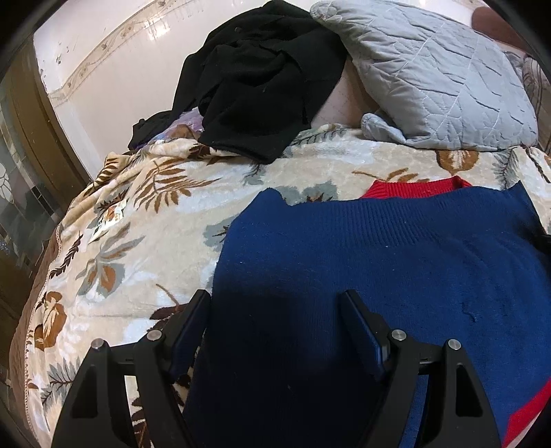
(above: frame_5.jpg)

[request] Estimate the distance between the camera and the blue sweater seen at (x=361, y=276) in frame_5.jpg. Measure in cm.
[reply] The blue sweater seen at (x=361, y=276) in frame_5.jpg sits about 12.7 cm away.
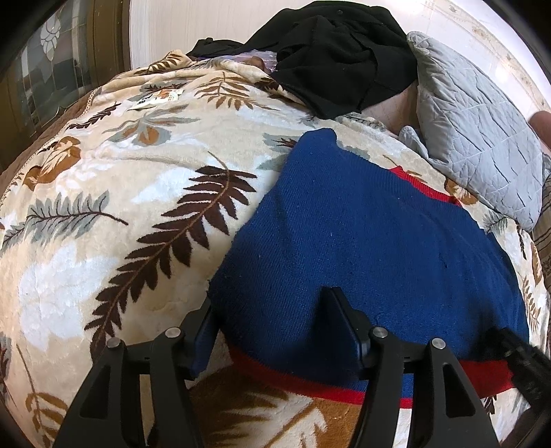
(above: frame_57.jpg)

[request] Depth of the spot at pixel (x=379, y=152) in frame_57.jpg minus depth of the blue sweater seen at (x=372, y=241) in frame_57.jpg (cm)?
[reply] About 14.2 cm further away.
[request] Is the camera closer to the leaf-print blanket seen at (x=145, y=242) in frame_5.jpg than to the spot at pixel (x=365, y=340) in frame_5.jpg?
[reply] no
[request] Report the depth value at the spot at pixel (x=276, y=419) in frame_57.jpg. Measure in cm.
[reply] The spot at pixel (x=276, y=419) in frame_57.jpg sits about 9.1 cm away.
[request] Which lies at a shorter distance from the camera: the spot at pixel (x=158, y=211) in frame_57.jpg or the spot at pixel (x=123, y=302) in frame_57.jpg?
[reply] The spot at pixel (x=123, y=302) in frame_57.jpg, by the look of it.
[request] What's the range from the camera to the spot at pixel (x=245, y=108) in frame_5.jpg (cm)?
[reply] The camera is 30.6 cm from the spot at pixel (x=245, y=108) in frame_5.jpg.
